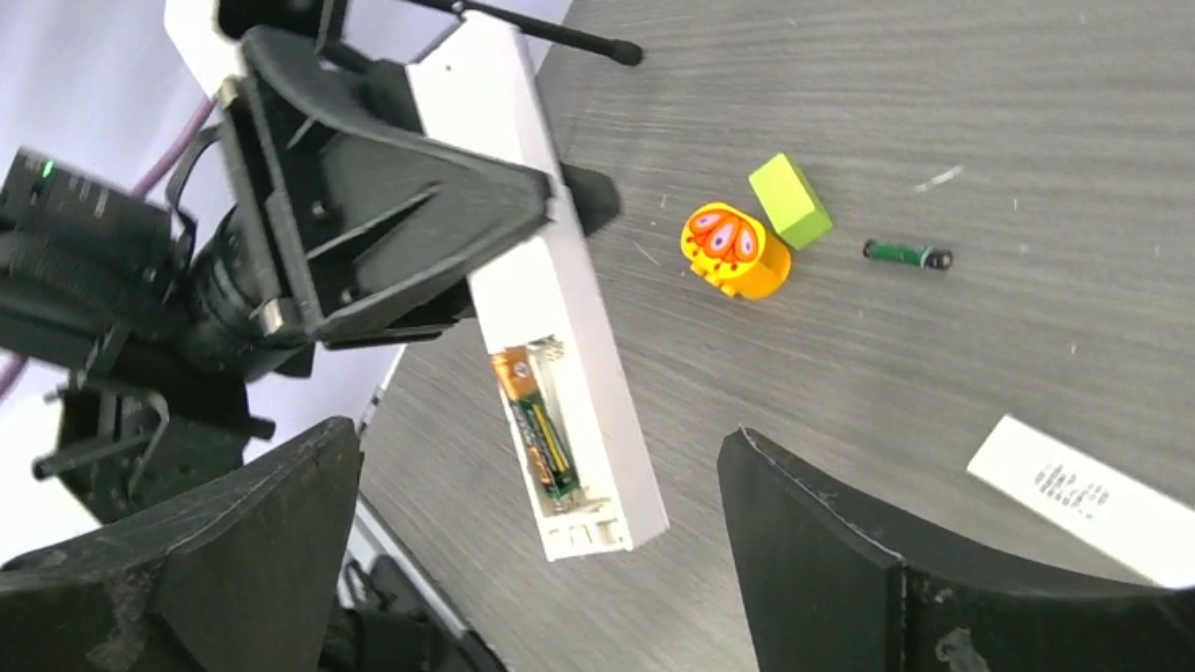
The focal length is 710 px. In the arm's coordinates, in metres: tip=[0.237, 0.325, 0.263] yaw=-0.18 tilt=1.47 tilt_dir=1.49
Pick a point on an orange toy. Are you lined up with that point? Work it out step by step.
Orange toy: pixel (738, 251)
Going straight down, the gripper lands at: (940, 617)
Offset right in the image ≈ -0.043 m
Offset up in the image ≈ 0.203 m
Image right, in the arm's axes = (cos(yaw), sin(yaw)) = (cos(-0.18), sin(-0.18)) = (0.984, -0.179)
Image up, in the arm's axes = (-sin(yaw), cos(yaw)) = (0.179, 0.984)
Move = offset right · image right + offset up · image up = -0.043 · (0.984, -0.179) + 0.203 · (0.179, 0.984) = (-0.006, 0.207) m
New position = tip + move = (0.237, 0.325) + (-0.006, 0.207) = (0.231, 0.532) m
Distance to move = √((-0.006)² + 0.207²) = 0.207 m
Lined up (within 0.02 m)? 0.207 ≥ 0.02, so no
